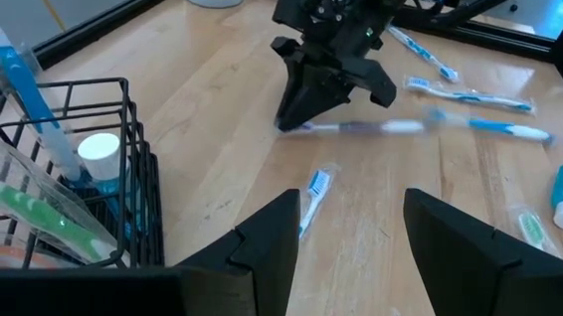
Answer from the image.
Prompt: How far ahead of your fingertips is the loose toothbrush at [368, 127], counting only the way the gripper faces? Use centimetres. A rough figure will do.
Response: For the fingertips to be even with the loose toothbrush at [368, 127], the arm must advance 28 cm.

Prompt: Tell me if the loose toothbrush at [368, 127] is further right than the fingers.
Response: Yes

